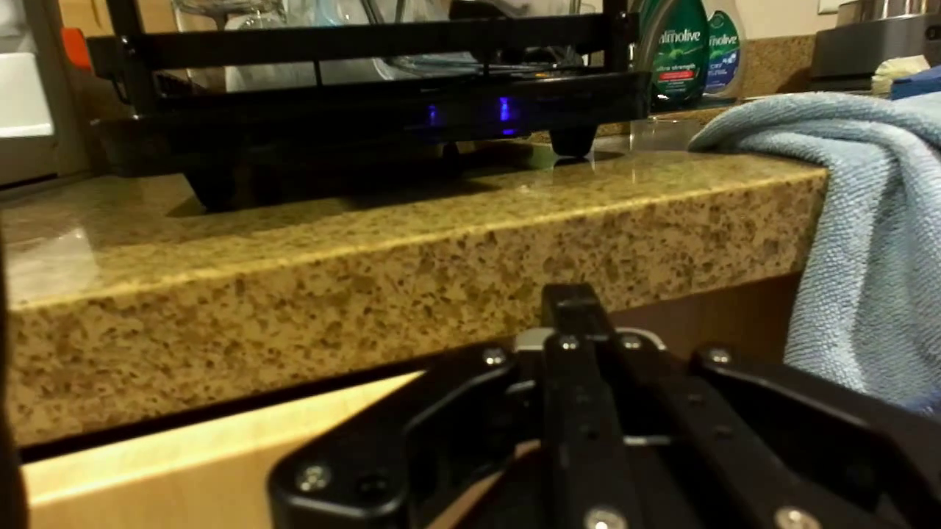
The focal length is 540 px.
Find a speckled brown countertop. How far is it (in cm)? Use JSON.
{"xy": [331, 308], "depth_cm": 16.2}
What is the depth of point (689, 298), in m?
0.238
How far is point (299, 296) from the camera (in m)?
0.158
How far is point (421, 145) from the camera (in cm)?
26.8
